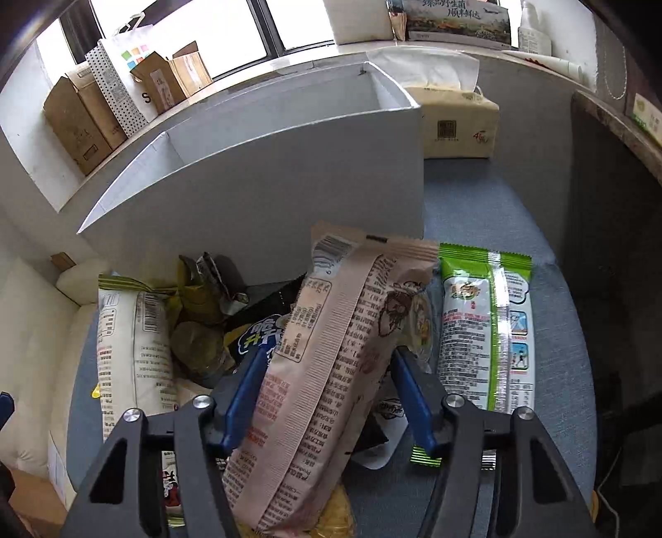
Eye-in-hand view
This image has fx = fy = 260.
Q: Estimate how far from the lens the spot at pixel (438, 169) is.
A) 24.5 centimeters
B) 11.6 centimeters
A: A
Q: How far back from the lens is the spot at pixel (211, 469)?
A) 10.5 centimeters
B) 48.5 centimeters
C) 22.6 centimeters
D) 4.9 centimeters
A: D
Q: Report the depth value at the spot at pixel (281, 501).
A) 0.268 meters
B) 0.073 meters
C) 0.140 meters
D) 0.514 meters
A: B
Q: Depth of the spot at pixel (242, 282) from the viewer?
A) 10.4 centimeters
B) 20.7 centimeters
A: B
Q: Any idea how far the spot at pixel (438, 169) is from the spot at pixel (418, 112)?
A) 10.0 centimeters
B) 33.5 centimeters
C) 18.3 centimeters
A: C
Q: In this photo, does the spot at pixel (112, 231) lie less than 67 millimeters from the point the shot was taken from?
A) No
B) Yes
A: A
